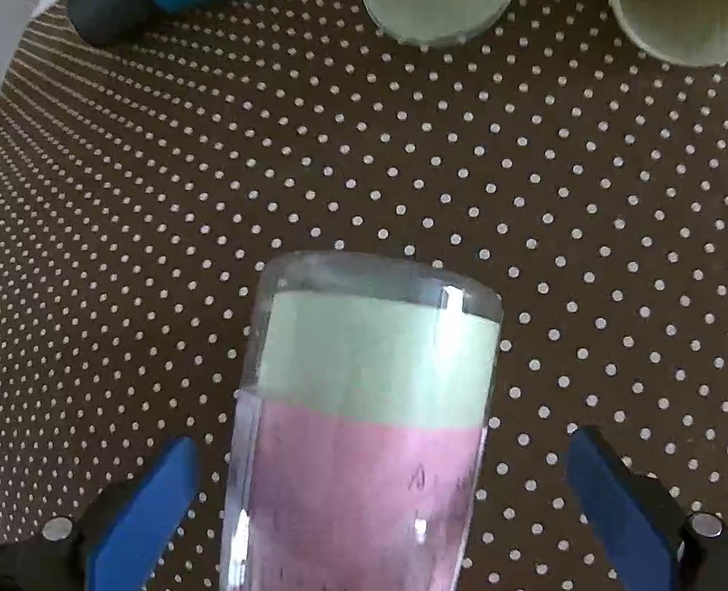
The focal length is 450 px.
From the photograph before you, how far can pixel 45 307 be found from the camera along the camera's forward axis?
0.23 metres

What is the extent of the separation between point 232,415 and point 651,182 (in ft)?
0.63

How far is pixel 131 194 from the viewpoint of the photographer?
218mm

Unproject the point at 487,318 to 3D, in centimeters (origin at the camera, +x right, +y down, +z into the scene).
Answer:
(3.1, 0.6, 10.9)

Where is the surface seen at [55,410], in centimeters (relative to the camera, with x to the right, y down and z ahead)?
(-17.8, 6.4, 20.9)

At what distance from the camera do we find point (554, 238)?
15.4 cm

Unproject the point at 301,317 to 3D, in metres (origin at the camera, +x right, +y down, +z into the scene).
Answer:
(-0.014, 0.005, 0.104)

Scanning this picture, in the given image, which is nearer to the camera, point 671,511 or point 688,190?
point 671,511

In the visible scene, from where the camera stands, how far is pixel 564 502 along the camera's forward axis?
5.35 inches

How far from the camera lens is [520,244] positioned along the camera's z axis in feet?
0.52

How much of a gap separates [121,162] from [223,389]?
0.15 meters

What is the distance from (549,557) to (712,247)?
0.13 metres

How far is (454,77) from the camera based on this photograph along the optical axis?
0.18 metres

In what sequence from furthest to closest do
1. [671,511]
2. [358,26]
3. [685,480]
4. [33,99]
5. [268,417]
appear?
1. [33,99]
2. [358,26]
3. [685,480]
4. [268,417]
5. [671,511]

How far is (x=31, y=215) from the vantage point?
24.7 centimetres

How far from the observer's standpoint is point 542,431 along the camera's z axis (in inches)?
5.63

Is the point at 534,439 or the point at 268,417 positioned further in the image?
the point at 534,439

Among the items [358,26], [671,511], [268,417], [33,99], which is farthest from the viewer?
[33,99]

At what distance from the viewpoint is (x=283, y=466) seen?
0.315ft

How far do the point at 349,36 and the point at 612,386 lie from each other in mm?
194

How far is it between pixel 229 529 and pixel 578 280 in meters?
0.14

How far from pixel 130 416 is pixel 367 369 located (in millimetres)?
154

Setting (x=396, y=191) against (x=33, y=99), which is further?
(x=33, y=99)
